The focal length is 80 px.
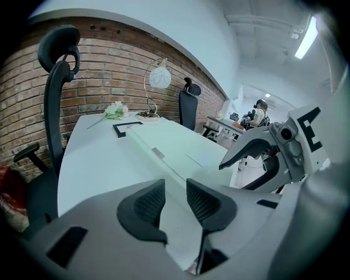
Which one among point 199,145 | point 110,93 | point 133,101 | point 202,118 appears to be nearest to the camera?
point 199,145

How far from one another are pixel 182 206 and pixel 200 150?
0.501 feet

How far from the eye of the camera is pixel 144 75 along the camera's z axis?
568 mm

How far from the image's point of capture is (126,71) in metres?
0.462

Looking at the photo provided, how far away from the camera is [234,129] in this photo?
49.83 inches

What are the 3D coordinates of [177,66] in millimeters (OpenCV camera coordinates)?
(21, -793, 714)

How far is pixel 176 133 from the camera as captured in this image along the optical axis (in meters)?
0.293

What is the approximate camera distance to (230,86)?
69.85 inches

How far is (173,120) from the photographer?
1118 mm

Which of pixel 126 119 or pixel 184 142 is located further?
pixel 126 119

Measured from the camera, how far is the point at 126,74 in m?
0.474

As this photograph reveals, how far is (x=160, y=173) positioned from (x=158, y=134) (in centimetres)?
12.7

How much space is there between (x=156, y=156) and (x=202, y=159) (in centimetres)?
11.1

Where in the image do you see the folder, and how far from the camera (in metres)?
(180, 147), 0.222 metres

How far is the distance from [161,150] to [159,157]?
23 mm

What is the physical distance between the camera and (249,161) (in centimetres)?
187.2

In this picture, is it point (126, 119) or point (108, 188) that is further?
point (126, 119)

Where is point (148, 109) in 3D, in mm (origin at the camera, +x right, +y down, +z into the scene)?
(-257, -310, 774)
